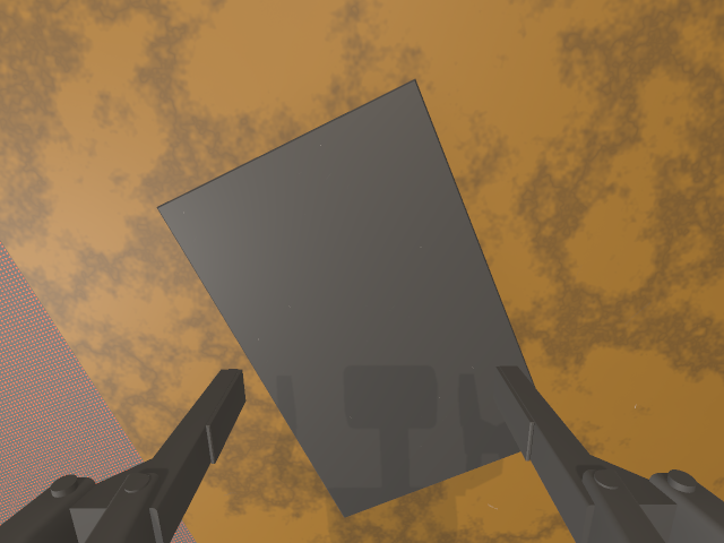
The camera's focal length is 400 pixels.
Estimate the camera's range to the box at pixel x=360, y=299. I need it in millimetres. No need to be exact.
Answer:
approximately 194 millimetres
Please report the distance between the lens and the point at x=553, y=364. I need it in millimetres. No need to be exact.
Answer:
approximately 293 millimetres
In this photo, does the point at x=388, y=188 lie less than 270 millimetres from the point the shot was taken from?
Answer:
yes
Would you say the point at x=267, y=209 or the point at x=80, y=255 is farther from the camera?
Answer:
the point at x=80, y=255
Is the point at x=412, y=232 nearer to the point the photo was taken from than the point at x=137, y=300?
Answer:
yes
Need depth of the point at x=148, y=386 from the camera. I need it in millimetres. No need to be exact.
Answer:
approximately 295 millimetres
